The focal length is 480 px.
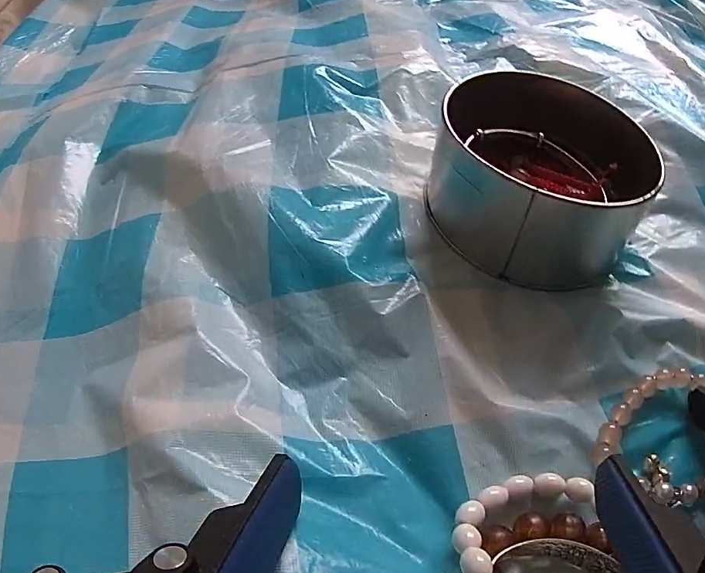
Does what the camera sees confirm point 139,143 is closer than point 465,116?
No

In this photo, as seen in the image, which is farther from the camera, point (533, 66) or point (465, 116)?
point (533, 66)

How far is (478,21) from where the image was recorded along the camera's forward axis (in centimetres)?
33.3

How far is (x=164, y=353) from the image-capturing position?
158 mm

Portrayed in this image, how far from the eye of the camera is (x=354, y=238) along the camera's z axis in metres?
0.19

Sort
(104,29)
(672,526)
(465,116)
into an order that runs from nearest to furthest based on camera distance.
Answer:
(672,526) → (465,116) → (104,29)

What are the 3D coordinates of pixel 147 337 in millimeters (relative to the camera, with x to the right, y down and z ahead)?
(-77, 17, 165)

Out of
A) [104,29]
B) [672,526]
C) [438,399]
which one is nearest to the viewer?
[672,526]

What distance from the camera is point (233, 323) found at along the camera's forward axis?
0.17 m

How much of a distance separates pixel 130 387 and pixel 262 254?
70mm

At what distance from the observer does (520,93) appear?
8.09 inches

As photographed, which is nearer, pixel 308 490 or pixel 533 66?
pixel 308 490

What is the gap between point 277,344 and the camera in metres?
0.16

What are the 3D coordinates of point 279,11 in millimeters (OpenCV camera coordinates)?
(-79, -254, 388)

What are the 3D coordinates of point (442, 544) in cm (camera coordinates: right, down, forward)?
(2.3, 7.3, 11.8)

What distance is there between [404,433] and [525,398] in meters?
0.04

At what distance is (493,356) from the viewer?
159 mm

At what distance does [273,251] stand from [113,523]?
0.11 metres

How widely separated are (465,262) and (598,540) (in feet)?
0.39

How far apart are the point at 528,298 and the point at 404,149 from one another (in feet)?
0.32

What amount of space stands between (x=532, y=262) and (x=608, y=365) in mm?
49

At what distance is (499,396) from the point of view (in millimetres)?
148

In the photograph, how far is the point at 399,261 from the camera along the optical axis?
0.607ft
